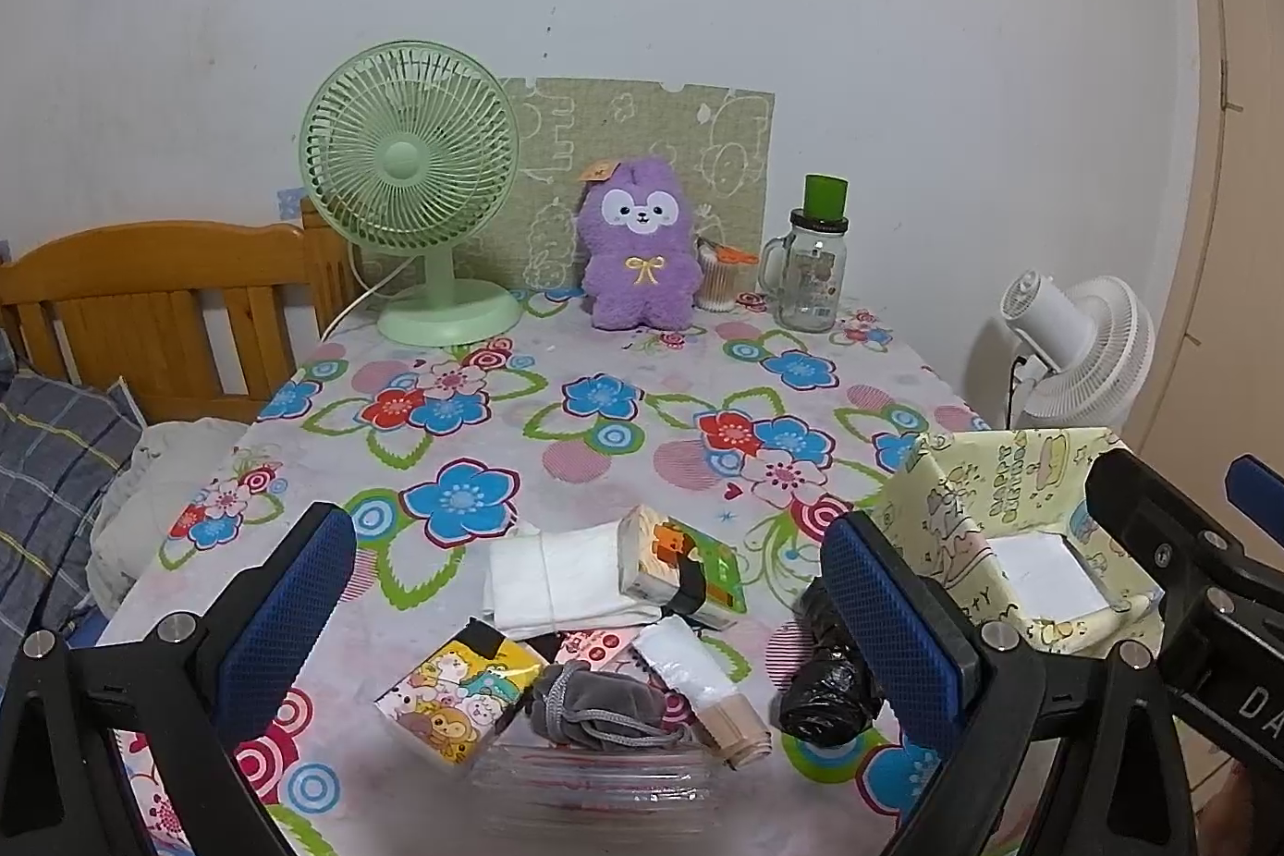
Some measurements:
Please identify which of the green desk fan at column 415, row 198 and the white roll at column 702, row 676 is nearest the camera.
the white roll
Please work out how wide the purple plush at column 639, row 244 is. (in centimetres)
13.5 centimetres
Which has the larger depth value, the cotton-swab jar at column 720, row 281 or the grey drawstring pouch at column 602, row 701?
the cotton-swab jar
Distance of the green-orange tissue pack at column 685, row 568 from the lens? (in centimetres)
28.1 centimetres
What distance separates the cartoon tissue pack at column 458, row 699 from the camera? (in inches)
8.7 inches
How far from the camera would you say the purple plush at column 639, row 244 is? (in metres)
0.641 metres
